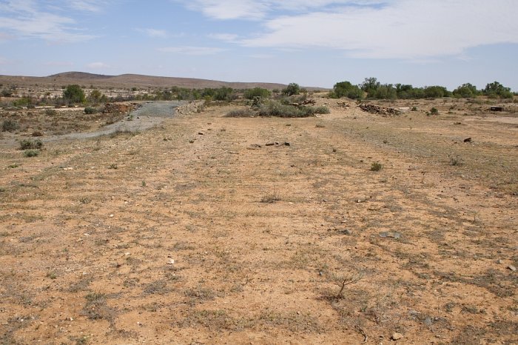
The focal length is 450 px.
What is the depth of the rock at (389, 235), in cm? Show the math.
Endpoints: (379, 234), (400, 235)
Physical size ~ 35.7 cm
Size in the image = sqrt((400 - 379)**2 + (235 - 234)**2) = 21 px
Depth = focal length * physical size / size in the image = 450 * 35.7 / 21 = 765.0 cm
